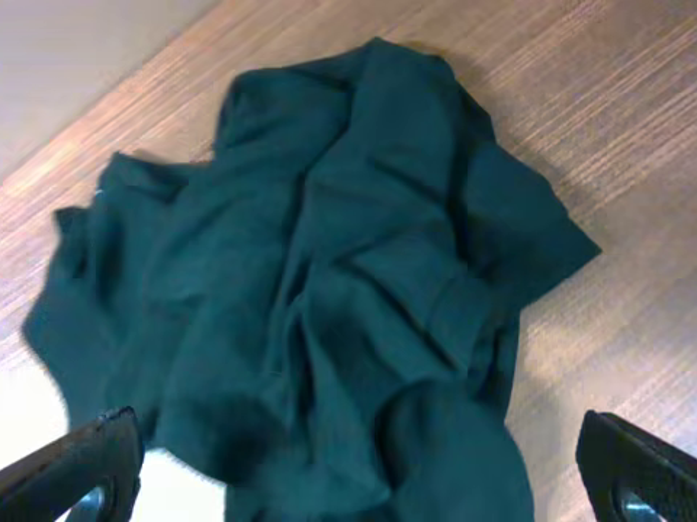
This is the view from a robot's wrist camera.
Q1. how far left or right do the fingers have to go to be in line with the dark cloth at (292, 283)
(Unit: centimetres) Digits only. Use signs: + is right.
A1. -3.3

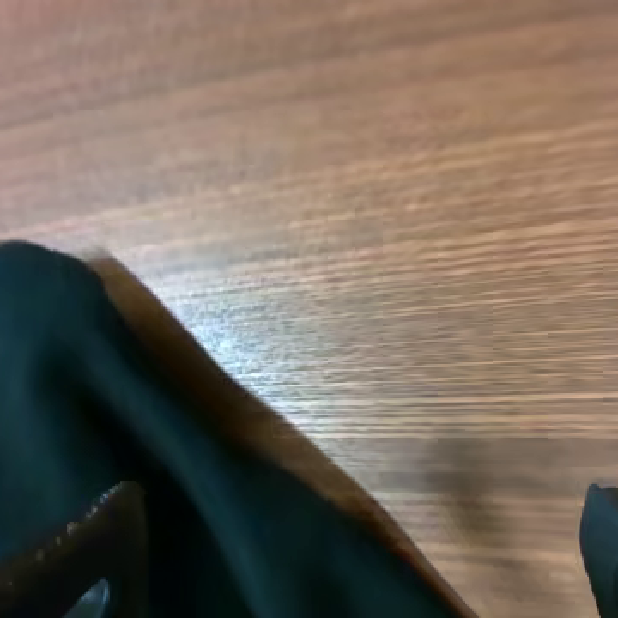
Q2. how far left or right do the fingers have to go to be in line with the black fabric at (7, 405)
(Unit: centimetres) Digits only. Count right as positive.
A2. -12.6

